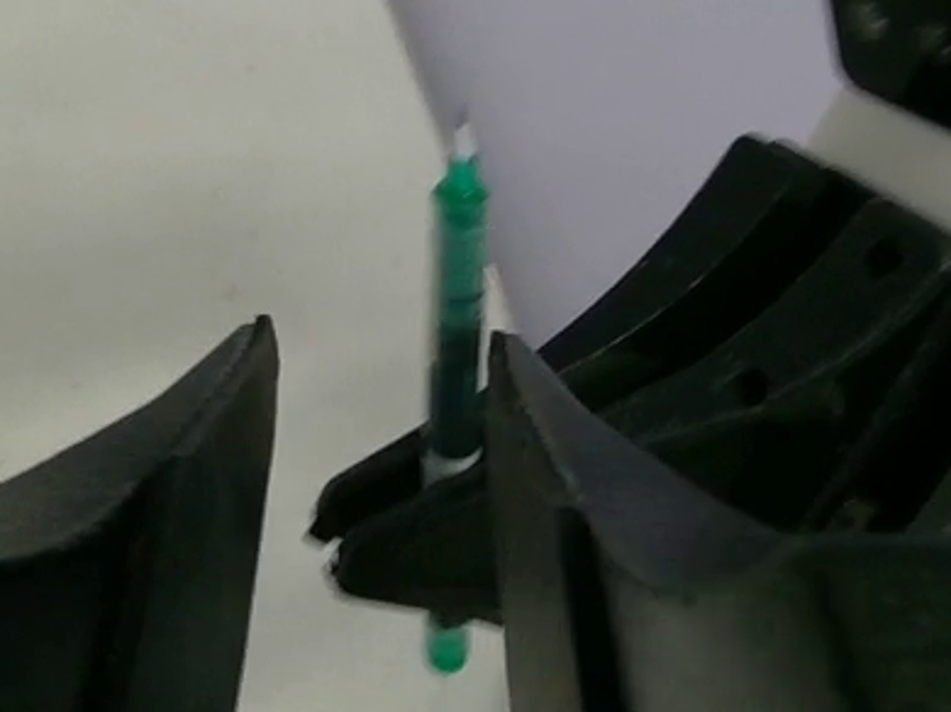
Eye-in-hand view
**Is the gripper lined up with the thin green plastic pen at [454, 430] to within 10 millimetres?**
nope

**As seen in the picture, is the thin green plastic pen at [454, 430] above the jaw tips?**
nope

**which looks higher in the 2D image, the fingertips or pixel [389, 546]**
the fingertips

